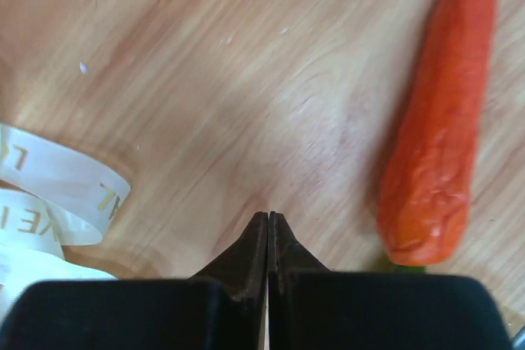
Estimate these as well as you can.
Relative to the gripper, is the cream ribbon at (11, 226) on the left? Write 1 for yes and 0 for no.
1
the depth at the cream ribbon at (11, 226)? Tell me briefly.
5.8 in from the camera.
